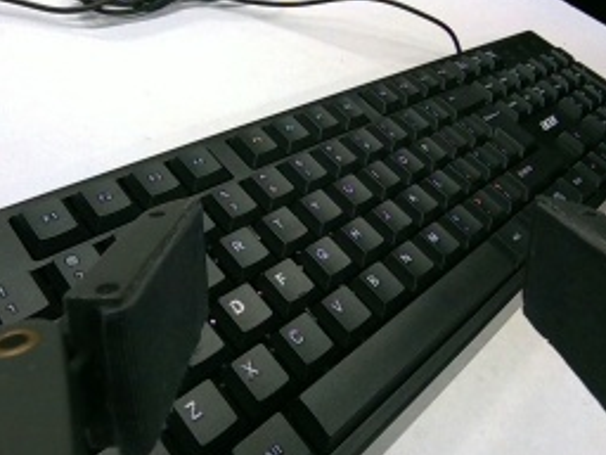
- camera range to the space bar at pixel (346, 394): 15.4 centimetres.
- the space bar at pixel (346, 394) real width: 1.6 centimetres.
